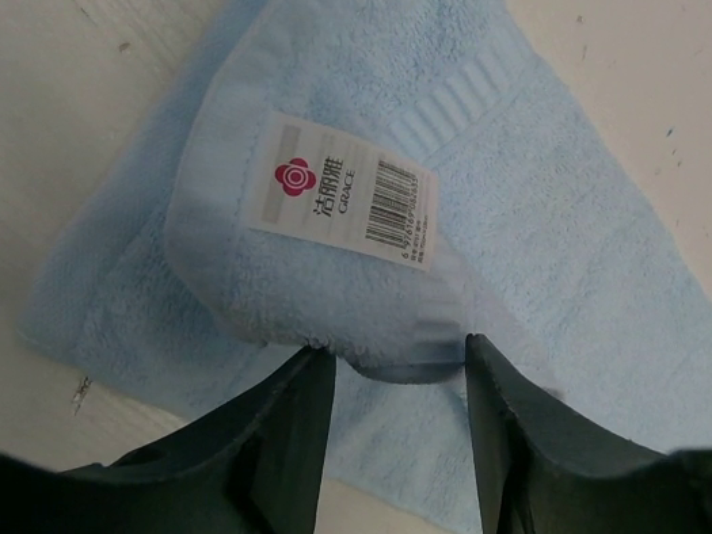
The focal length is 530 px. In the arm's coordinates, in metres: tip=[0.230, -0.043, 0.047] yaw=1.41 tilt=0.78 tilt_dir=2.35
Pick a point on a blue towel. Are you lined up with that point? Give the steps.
Blue towel: at (377, 34)
Where the gripper would land if lowered straight down: (401, 346)
Offset right in the picture ≈ 0.010 m, after correcting for the viewing angle (in raw pixels, the point is left of the landing spot)
Offset up in the picture ≈ 0.088 m
Picture right, in the arm's axes = (cos(yaw), sin(yaw)) = (cos(1.41), sin(1.41)) = (0.160, 0.987)
Picture up, in the arm's axes = (-sin(yaw), cos(yaw)) = (-0.987, 0.160)
Move = offset right × picture right + offset up × picture up = 0.010 × (0.160, 0.987) + 0.088 × (-0.987, 0.160) = (-0.085, 0.024) m
New position = tip + move = (0.230, -0.043) + (-0.085, 0.024) = (0.145, -0.019) m
Length of the move = √((-0.085)² + 0.024²) = 0.088 m
Lined up (within 0.02 m)? 0.088 ≥ 0.02, so no
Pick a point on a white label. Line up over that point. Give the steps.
White label: at (327, 187)
Where the gripper would land if lowered straight down: (401, 346)
Offset right in the picture ≈ -0.017 m
Offset up in the picture ≈ 0.045 m
Picture right, in the arm's axes = (cos(yaw), sin(yaw)) = (cos(1.41), sin(1.41)) = (0.160, 0.987)
Picture up, in the arm's axes = (-sin(yaw), cos(yaw)) = (-0.987, 0.160)
Move = offset right × picture right + offset up × picture up = -0.017 × (0.160, 0.987) + 0.045 × (-0.987, 0.160) = (-0.047, -0.010) m
New position = tip + move = (0.230, -0.043) + (-0.047, -0.010) = (0.183, -0.053) m
Length of the move = √((-0.047)² + (-0.010)²) = 0.048 m
Lined up already (within 0.02 m)? 0.048 ≥ 0.02, so no
